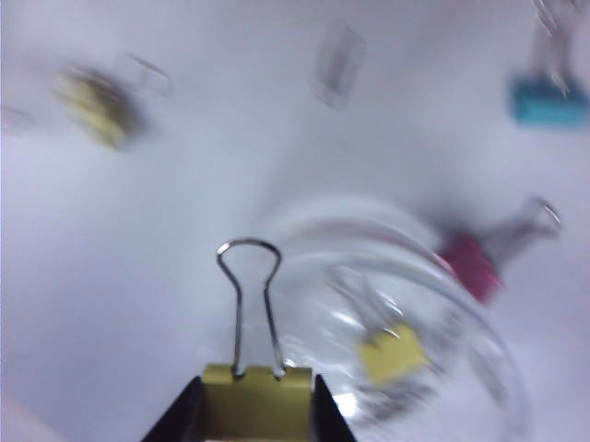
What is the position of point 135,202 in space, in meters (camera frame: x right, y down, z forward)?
(-0.071, -0.008, 0.182)

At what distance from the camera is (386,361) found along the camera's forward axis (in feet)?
0.594

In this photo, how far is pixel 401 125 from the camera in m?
0.170

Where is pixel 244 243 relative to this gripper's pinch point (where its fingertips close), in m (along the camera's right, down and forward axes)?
(-0.015, -0.027, 0.087)

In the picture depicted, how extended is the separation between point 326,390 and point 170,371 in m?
0.132

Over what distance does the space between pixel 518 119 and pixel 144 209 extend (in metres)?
0.159

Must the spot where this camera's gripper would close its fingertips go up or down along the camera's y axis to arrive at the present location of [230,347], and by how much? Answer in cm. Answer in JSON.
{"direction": "down", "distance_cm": 2.2}

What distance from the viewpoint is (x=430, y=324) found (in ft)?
0.607

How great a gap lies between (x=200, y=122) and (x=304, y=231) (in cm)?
6.3

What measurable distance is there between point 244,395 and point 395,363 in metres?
0.107

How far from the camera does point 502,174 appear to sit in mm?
171

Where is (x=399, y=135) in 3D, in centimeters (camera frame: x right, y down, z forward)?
(4.0, -3.4, 17.0)

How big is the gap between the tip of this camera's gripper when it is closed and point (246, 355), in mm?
101

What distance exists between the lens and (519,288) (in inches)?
7.07

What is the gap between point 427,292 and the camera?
182mm

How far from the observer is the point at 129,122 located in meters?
0.174

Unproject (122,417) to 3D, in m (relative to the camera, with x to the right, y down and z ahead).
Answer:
(-0.086, 0.096, 0.204)

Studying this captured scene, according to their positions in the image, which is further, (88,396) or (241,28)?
(88,396)

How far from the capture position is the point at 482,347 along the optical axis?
186 millimetres

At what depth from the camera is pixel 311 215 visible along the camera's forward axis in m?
0.179

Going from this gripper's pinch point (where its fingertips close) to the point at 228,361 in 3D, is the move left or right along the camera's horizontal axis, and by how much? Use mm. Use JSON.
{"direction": "left", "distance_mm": 24}

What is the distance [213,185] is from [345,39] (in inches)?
3.13

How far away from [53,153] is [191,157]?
0.195 feet

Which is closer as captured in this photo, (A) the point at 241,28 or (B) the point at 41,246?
(A) the point at 241,28
